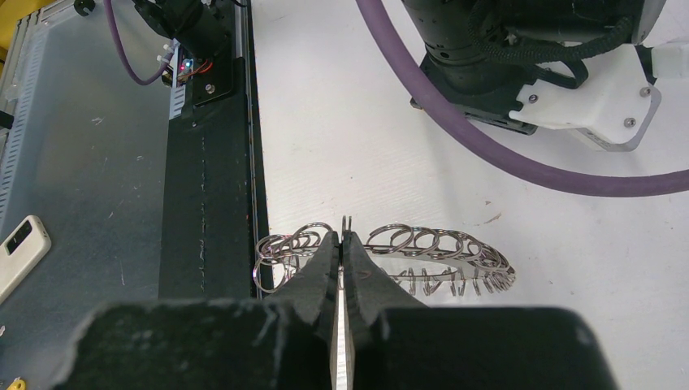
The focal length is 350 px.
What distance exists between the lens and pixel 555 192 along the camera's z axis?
316 mm

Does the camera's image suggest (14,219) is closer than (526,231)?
No

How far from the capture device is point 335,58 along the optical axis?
451mm

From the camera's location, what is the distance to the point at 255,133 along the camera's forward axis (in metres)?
0.456

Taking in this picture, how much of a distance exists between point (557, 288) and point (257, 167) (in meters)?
0.342

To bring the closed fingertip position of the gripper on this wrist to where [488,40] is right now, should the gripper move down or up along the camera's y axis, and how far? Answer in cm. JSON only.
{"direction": "up", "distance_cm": 10.3}

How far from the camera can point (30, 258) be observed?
50.6 cm

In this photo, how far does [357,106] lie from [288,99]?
98mm

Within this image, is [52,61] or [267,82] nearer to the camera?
[267,82]

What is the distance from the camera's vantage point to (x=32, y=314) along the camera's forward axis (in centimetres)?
48.2

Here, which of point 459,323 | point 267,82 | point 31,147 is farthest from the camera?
point 31,147

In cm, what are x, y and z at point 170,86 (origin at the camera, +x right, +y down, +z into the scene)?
(-27.2, -17.3, 54.2)

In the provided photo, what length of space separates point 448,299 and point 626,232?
156 millimetres

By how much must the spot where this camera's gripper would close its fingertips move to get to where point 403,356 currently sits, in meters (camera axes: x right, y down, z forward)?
(0.006, -0.004, -0.119)

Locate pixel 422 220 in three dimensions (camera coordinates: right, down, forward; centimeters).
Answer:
(7.7, 2.2, 34.7)

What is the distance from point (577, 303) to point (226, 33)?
0.549 m

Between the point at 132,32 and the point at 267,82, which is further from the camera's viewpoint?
the point at 132,32

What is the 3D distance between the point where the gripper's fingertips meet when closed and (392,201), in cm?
22.1

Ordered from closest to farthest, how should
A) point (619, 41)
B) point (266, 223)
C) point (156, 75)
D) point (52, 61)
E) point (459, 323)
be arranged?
point (459, 323)
point (619, 41)
point (266, 223)
point (156, 75)
point (52, 61)

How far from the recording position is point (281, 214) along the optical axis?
40.2 cm

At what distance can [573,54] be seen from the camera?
0.165m

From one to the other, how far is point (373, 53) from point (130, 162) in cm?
38.5

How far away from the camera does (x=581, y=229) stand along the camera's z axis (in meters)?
0.299

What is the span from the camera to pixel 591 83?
207 millimetres

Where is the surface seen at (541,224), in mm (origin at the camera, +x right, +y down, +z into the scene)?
(175, 24, 311)

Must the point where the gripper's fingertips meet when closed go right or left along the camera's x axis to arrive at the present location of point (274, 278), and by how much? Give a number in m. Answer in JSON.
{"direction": "left", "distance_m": 0.076}

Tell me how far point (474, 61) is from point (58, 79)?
2.545 ft
